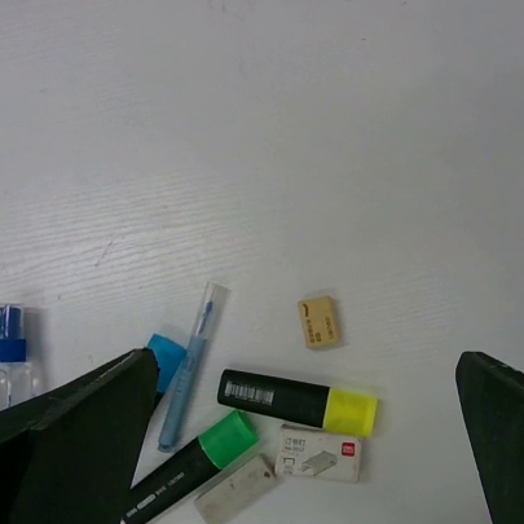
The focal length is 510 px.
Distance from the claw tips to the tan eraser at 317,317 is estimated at 190 mm.
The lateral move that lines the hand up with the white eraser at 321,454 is 11 mm to the right.
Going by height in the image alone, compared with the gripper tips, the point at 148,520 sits lower.
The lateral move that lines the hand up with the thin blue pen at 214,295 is 63 mm to the left.
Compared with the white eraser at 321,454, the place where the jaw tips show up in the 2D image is higher.
